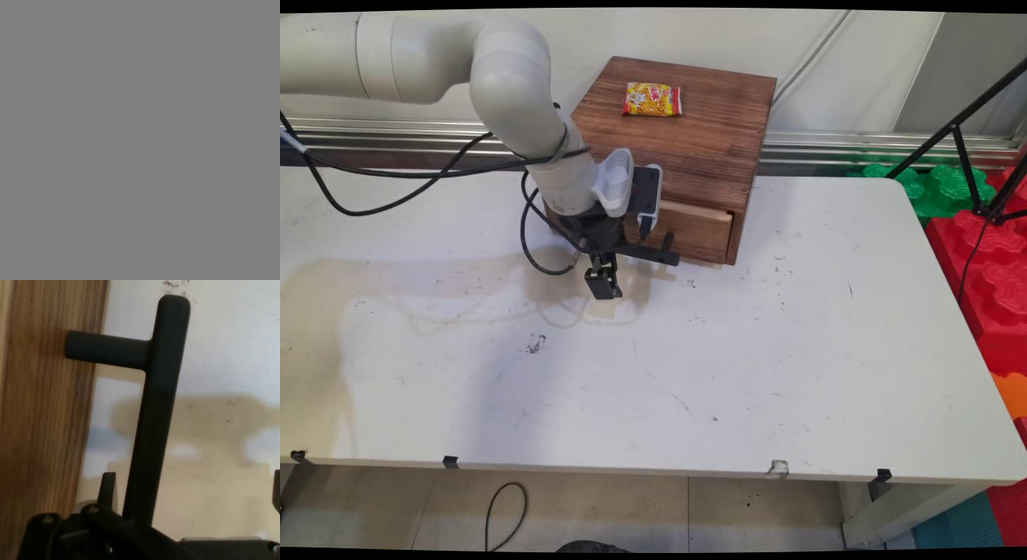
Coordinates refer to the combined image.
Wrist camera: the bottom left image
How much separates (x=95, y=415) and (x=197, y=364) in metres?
0.077

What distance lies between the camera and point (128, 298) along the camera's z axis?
0.234 m

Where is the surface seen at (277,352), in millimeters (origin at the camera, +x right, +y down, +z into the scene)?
(83, -41, 219)

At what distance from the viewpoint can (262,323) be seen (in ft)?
0.719

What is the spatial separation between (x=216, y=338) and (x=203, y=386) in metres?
0.032

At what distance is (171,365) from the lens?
154 mm

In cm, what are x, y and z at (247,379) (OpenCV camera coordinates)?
(6.7, -2.5, 22.4)

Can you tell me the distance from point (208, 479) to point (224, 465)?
14 mm

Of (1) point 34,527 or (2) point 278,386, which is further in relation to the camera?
(2) point 278,386

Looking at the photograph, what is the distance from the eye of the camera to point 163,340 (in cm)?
15.2

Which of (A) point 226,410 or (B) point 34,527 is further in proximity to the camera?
(A) point 226,410

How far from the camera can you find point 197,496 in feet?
0.773

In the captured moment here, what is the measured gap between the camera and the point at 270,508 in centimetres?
22.7

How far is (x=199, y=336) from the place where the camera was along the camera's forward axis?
0.745ft

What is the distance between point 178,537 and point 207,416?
84mm

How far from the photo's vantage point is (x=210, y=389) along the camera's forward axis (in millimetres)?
228

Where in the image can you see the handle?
[155,414]
